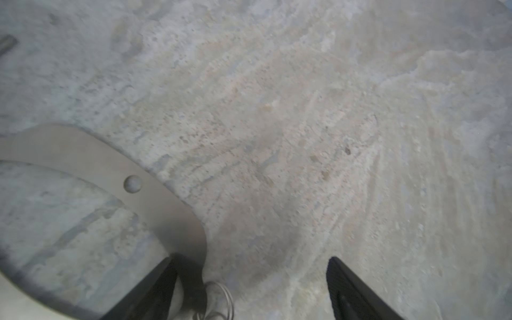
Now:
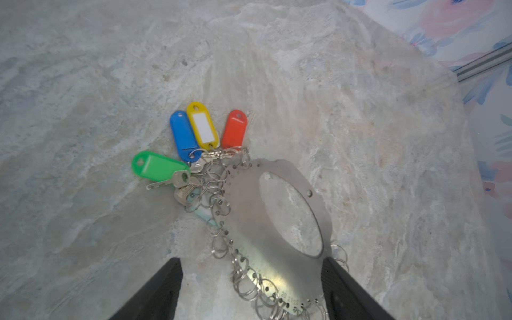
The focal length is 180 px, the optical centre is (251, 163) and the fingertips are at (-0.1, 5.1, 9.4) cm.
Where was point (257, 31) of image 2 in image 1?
[437, 93]
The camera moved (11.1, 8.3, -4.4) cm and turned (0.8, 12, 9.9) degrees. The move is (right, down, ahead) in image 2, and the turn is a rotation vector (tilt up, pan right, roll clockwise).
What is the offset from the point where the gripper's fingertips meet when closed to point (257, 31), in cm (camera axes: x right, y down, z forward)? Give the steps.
Same point in image 1: (437, 93)
Lens distortion: small
Without the rotation = (437, 93) rotated by (-0.8, -12, -9.9) degrees = (360, 84)
Shift in x = 360 − 257 = 103 px
Pixels from centre = 360 − 251 = 109 px
Depth = (focal length × move right − pixels from centre × move ahead) ÷ shift = (180 × 11.1 − 109 × (-4.4)) ÷ 103 = (1998 − (-479.6)) ÷ 103 = 2477.6 ÷ 103 = 24.1 cm
Right of the camera ≈ 0.8 cm
Down from the camera ≈ -16.7 cm
Offset = (right, down, depth) − fingertips = (0.8, -16.7, 24.1) − (-0.1, 5.1, 9.4) = (0.9, -21.8, 14.7) cm
Would closing now pinch that exact spot? no
